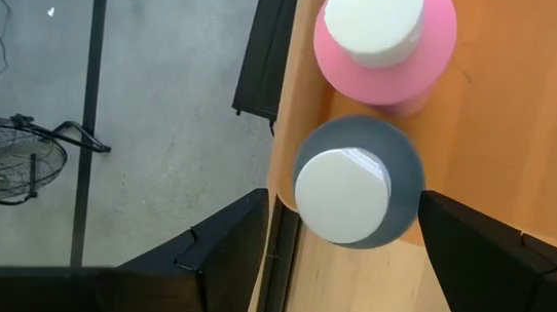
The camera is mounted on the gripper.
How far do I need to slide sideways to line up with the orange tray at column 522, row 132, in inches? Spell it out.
five inches to the right
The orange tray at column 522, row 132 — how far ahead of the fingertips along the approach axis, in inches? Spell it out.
five inches
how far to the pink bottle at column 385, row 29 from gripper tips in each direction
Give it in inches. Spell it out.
zero inches to the right / two inches up / zero inches back
